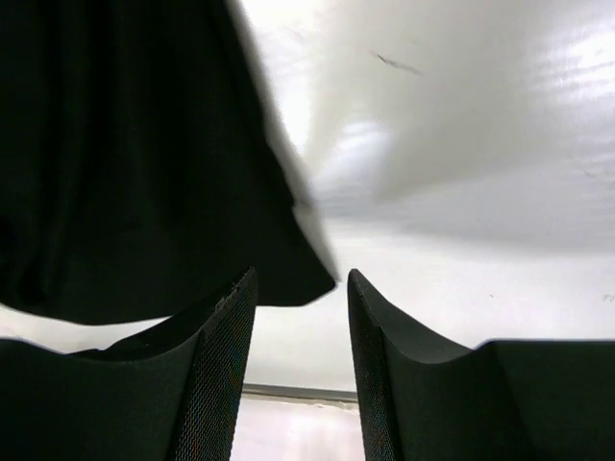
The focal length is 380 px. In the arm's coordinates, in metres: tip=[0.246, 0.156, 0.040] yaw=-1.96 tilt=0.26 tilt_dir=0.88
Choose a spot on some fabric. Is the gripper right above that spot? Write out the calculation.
Fabric: at (144, 187)
Spot straight below the gripper: (322, 217)
Offset right in the picture ≈ -0.086 m
Offset up in the picture ≈ 0.006 m
Picture right, in the arm's axes = (cos(yaw), sin(yaw)) = (cos(-1.96), sin(-1.96)) = (-0.379, -0.925)
Picture up, in the arm's axes = (-sin(yaw), cos(yaw)) = (0.925, -0.379)
Move = offset right · picture right + offset up · picture up = -0.086 · (-0.379, -0.925) + 0.006 · (0.925, -0.379) = (0.038, 0.077) m
Goal = tip + move = (0.246, 0.156) + (0.038, 0.077) = (0.284, 0.233) m
Distance to move = √(0.038² + 0.077²) = 0.086 m
Lined up (within 0.02 m)? 0.086 ≥ 0.02, so no
